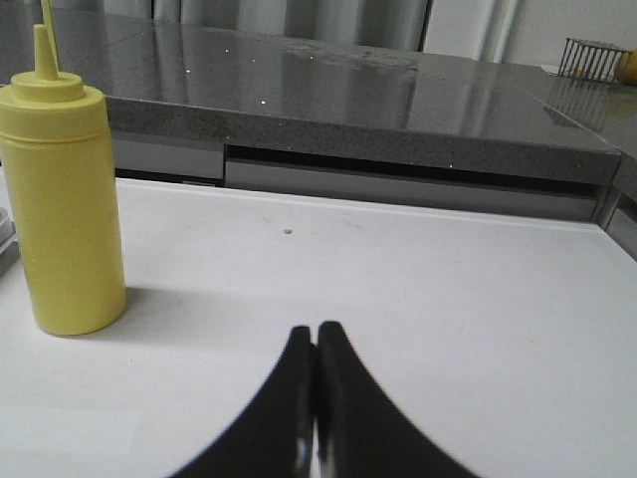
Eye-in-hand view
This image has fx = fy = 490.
> What lateral offset do the fingertips have to make up to be aligned with the bottle located at <56, 146> in inches? Reply in plain English.
The arm's lateral step to align the jaws with the bottle located at <56, 146> is 5.9 in to the left.
> If the gripper moves 3 in in the direction it points, is it still short of the bottle located at <56, 146>, or not?
yes
> In this camera frame, is the bottle located at <56, 146> above or below where the gripper is pointing, i.e. should it move up or down? Reply in plain English.
Aiming the end effector at the bottle located at <56, 146> requires, in the camera image, a move up.
